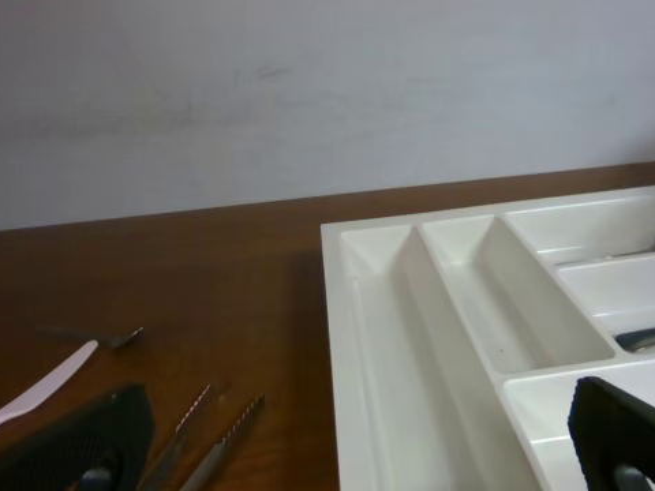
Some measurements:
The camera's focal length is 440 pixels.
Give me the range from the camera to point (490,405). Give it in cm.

Approx. 24.8 cm

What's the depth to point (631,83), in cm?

Approx. 56.5 cm

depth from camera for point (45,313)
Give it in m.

Approx. 0.450 m

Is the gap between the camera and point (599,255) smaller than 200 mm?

Nope

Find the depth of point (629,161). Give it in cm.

Approx. 61.4 cm

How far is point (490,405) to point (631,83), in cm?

Approx. 54.7 cm

